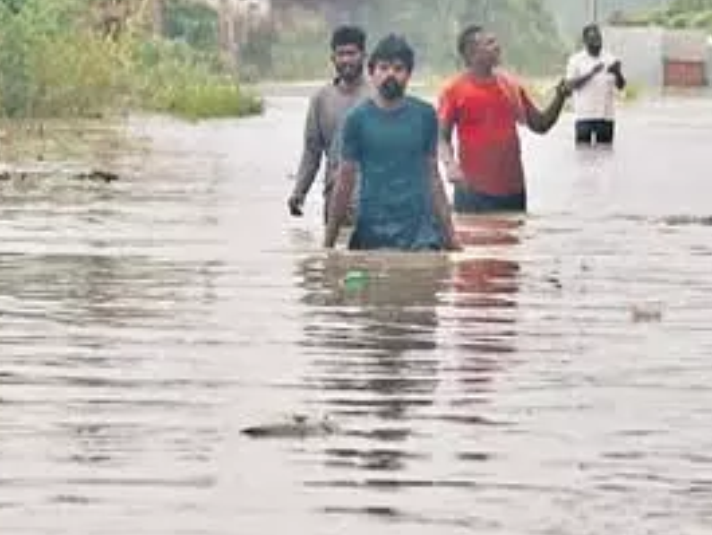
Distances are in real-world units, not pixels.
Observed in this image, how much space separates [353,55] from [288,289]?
2089 mm

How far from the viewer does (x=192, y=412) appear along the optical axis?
1424 centimetres

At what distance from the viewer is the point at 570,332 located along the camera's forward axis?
18.2 meters

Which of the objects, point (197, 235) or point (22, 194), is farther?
point (22, 194)

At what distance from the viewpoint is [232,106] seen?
69.4 meters

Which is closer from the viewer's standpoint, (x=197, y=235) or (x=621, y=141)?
(x=197, y=235)

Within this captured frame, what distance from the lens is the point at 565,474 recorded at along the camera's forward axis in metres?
12.3

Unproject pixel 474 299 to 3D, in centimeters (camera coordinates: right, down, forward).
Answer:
(53, 14, 2002)

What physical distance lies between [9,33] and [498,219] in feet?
108

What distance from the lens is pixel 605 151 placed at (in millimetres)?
46293

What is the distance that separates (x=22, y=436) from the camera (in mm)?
13299

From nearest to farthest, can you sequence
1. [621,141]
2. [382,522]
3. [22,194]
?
[382,522] < [22,194] < [621,141]

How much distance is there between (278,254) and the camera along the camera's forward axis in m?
24.3

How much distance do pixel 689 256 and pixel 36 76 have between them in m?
35.7

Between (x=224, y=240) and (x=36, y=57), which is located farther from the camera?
(x=36, y=57)

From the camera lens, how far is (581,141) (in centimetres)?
4745

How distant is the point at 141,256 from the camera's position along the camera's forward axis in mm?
24270

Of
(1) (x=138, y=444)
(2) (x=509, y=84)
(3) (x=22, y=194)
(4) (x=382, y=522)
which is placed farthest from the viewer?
(3) (x=22, y=194)

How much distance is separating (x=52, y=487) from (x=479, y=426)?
2198 mm

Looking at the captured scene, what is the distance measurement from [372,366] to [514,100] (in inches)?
359

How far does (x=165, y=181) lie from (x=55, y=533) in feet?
86.5

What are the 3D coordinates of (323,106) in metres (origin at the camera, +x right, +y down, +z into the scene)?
(-0.17, -0.84, 23.15)

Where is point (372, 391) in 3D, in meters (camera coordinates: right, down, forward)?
(0.05, 0.42, 15.08)
